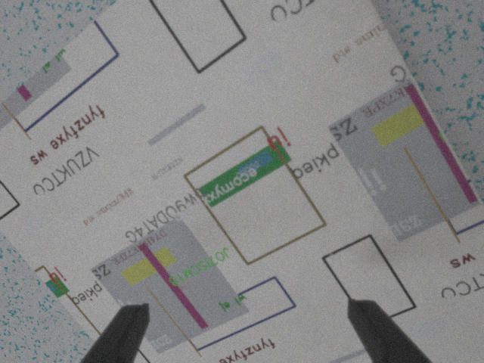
Prompt: Within 2 centimetres, is the end effector aimed at the book?
(A) Yes
(B) No
Response: (B)

Prompt: Is the pointing axis of your fingers within 3 centimetres of the surface at x=201, y=135?
(A) Yes
(B) No
Response: (B)

Prompt: Along the approach axis only, how far from the fingertips to the book? Give it in centimetres.
Response: 2.8 centimetres

Prompt: Which way and how far, horizontally and vertically, to line the fingers up with the surface at x=460, y=356?
(A) right by 8.1 centimetres; down by 3.2 centimetres
(B) left by 8.1 centimetres; up by 3.2 centimetres
(C) left by 8.1 centimetres; down by 3.2 centimetres
(D) right by 8.1 centimetres; up by 3.2 centimetres
Response: (A)

